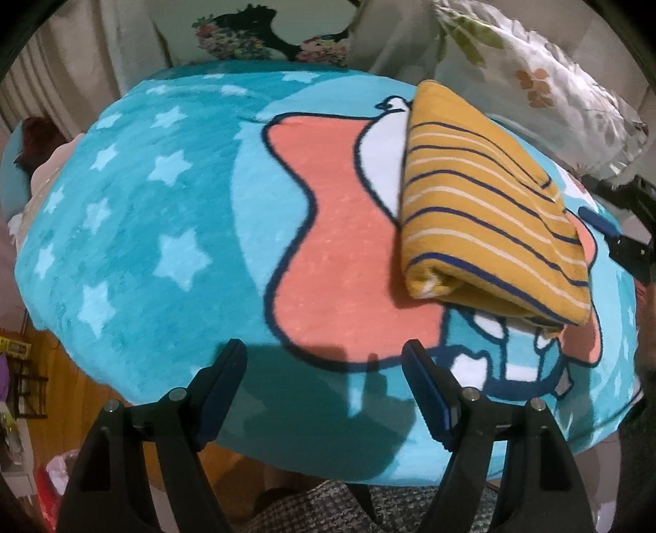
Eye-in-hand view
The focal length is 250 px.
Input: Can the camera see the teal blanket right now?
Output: yes
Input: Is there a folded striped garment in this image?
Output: yes
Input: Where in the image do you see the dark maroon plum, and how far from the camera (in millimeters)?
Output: I can't tell, because I don't see any dark maroon plum.
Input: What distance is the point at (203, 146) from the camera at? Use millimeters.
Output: Close to 230 millimetres.
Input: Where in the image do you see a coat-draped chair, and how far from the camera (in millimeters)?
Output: This photo doesn't show any coat-draped chair.
